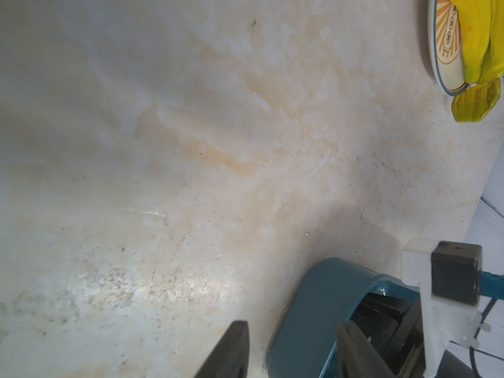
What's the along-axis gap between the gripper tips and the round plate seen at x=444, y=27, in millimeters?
about 255 millimeters
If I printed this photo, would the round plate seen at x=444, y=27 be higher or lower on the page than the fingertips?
higher
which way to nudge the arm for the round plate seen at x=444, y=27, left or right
right
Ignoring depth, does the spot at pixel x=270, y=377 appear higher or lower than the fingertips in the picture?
lower
